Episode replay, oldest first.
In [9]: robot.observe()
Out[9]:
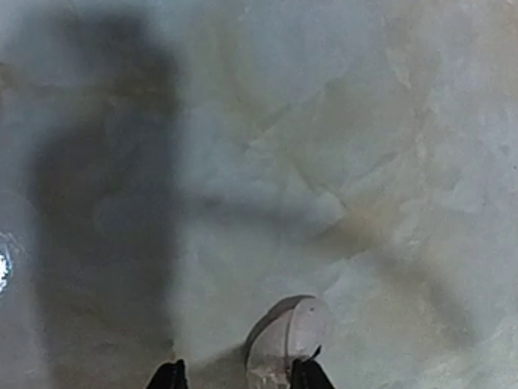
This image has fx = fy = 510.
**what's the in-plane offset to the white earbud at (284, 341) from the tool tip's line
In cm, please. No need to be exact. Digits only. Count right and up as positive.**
(+1, +0)

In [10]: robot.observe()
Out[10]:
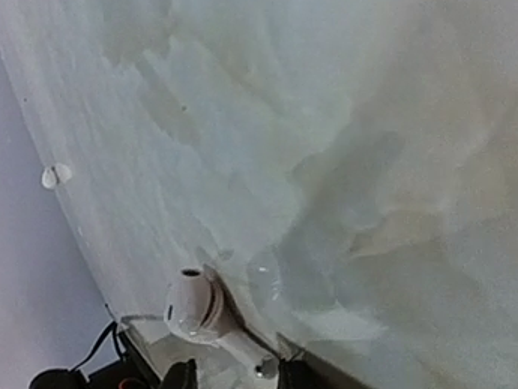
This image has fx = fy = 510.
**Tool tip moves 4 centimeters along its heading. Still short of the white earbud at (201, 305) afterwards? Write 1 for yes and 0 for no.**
0

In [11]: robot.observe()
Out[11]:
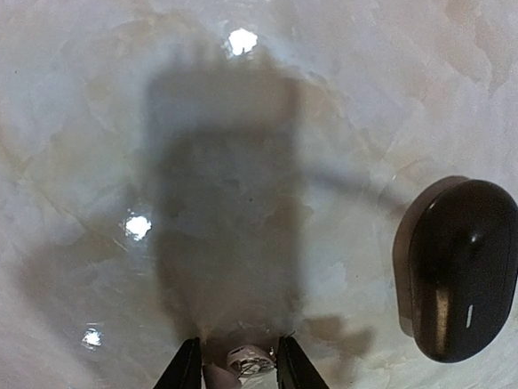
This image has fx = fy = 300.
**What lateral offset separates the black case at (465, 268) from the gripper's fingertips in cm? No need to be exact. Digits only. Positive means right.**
+6

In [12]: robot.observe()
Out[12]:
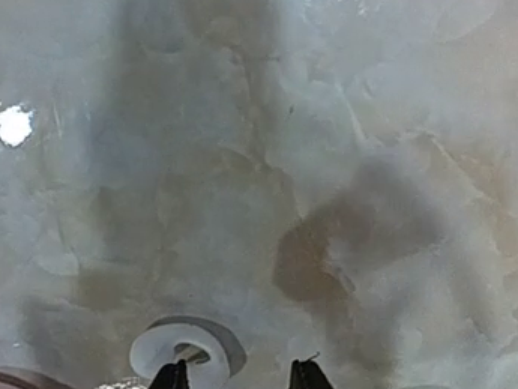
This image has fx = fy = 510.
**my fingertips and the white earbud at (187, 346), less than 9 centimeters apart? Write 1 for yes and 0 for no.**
1

